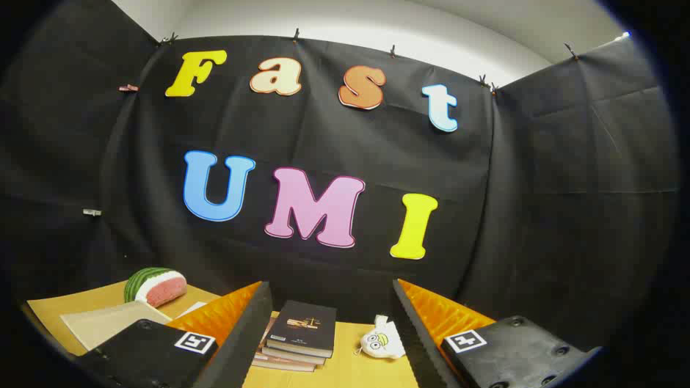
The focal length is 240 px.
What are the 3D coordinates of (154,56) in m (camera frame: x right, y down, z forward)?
(-1.186, -0.982, 0.885)

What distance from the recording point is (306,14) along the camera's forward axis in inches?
39.94

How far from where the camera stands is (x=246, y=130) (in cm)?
91.0

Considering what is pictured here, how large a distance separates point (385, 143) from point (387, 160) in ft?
0.281

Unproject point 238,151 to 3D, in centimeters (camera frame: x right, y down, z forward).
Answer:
(-43.6, -19.8, 90.3)

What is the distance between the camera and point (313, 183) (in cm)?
91.8

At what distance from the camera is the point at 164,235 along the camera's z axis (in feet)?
2.735

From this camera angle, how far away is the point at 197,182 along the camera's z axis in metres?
0.878

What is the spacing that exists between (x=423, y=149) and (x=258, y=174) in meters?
0.685

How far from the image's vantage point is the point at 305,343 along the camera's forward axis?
452 millimetres

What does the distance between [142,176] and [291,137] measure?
2.531ft

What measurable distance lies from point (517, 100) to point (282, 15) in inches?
55.49

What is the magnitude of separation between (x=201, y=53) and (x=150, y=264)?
1.263 meters

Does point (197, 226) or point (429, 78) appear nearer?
point (197, 226)

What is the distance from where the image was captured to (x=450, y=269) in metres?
0.949

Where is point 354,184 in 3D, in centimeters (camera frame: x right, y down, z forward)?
(3.6, -4.2, 92.7)

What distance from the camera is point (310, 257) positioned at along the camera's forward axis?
0.894 m

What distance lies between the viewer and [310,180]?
0.918 m

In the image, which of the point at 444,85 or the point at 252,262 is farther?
the point at 444,85

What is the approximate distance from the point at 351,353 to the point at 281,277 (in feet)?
1.459
